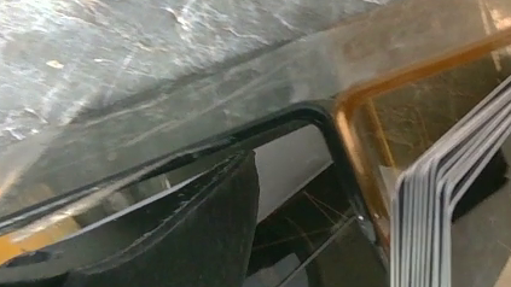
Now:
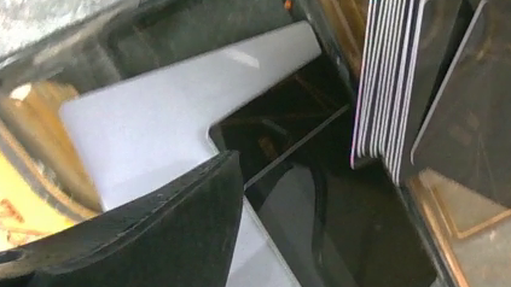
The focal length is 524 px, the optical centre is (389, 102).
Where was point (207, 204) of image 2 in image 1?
on the gripper
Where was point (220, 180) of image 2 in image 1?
on the gripper
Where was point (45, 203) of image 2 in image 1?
out of view
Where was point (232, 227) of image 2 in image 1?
on the gripper
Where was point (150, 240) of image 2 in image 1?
on the gripper
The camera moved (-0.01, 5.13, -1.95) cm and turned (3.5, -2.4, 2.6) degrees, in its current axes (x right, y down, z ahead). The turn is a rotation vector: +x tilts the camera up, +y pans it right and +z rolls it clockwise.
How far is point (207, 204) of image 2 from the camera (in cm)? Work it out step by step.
In image 1: it moves with the camera, so can't triangulate
Depth by eye ≈ 11.8 cm
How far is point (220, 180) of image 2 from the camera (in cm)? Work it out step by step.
In image 1: it moves with the camera, so can't triangulate
Depth by eye ≈ 12.8 cm
